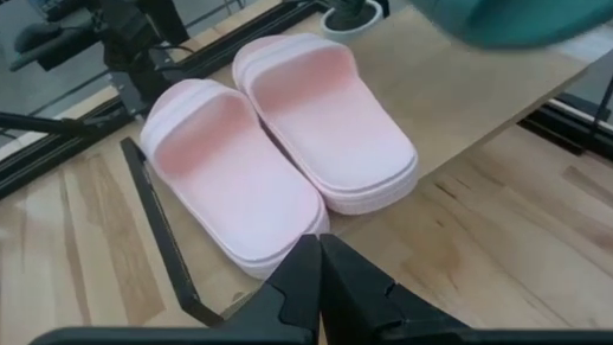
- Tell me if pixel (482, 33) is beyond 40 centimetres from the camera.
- No.
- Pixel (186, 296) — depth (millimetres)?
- Approximately 259 millimetres.
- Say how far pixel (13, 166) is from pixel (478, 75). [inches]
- Approximately 30.0 inches.
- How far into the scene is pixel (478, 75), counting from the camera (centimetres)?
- Approximately 34.7 centimetres.
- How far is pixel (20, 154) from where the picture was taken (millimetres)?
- Approximately 689 millimetres.
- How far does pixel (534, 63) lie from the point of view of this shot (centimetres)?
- Approximately 34.1 centimetres.
